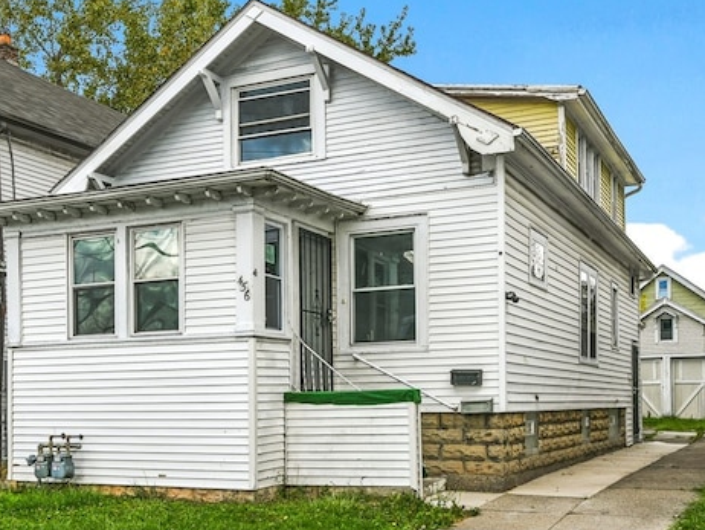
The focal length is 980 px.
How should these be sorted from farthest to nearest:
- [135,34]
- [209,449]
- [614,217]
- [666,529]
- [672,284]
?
[672,284]
[135,34]
[614,217]
[209,449]
[666,529]

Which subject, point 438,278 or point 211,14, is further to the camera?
point 211,14

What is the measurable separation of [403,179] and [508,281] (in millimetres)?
1894

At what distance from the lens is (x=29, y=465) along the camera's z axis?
11.7m

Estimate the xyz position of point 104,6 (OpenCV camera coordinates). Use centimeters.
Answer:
(-799, -831, 3139)

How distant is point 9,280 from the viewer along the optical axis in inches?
490

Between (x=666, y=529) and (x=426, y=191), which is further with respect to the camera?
(x=426, y=191)

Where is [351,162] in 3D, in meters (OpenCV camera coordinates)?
(-0.01, -1.36, 13.10)

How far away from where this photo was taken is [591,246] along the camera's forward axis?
17.4 meters

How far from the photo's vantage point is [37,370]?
476 inches

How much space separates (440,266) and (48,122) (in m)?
9.18

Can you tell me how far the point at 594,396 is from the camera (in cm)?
1745

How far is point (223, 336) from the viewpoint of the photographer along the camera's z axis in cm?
1083

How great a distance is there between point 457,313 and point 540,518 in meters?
3.30

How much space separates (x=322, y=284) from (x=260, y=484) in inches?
119

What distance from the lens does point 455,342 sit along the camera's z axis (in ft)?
40.2

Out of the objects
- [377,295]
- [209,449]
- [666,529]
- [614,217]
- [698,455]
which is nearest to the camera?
[666,529]

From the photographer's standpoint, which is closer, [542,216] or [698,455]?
[542,216]

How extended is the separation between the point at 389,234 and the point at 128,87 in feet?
69.4

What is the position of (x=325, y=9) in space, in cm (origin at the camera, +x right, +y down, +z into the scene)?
(-88, -830, 3214)

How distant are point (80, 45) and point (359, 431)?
24.2 m

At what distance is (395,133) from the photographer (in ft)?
42.2

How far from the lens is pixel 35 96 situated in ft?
63.9
